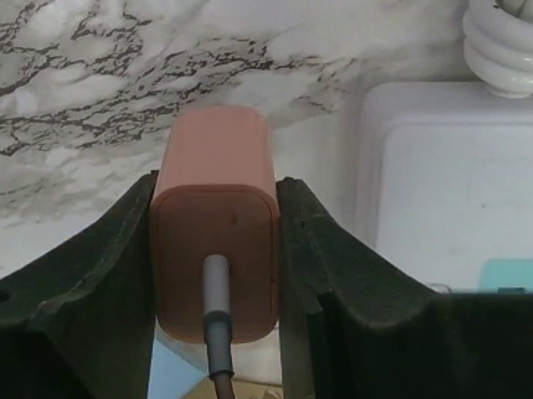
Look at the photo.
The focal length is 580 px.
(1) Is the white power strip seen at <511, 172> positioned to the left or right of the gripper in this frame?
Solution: Right.
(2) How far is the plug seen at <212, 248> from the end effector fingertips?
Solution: 32 mm.
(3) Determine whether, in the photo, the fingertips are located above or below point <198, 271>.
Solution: Above.
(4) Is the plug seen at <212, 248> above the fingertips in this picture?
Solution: No.
